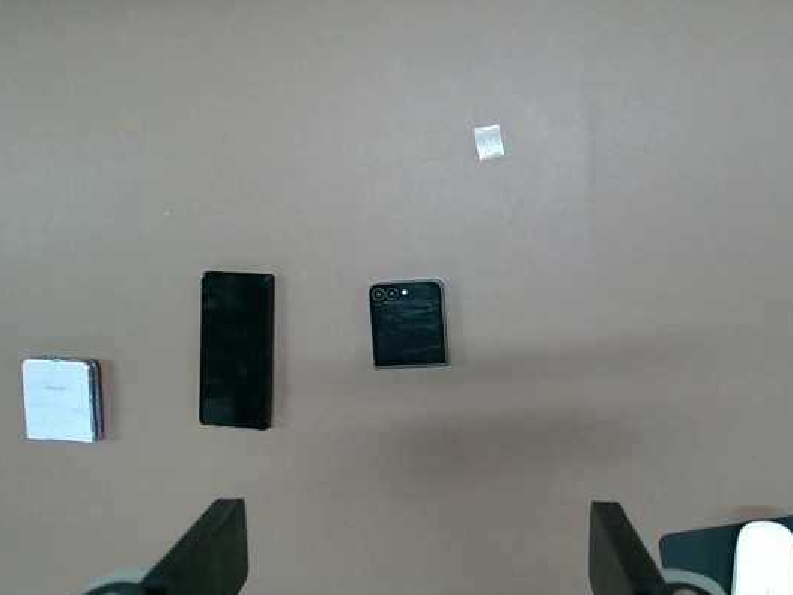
the long slim black phone @ 235,299 real width - 7.5 cm.
the small squarish black phone @ 407,306 grip opening - 7.1 cm.
range to the long slim black phone @ 235,299 - 57.6 cm.
camera range to the small squarish black phone @ 407,306 - 56.8 cm.
the mouse camera range - 55.5 cm.
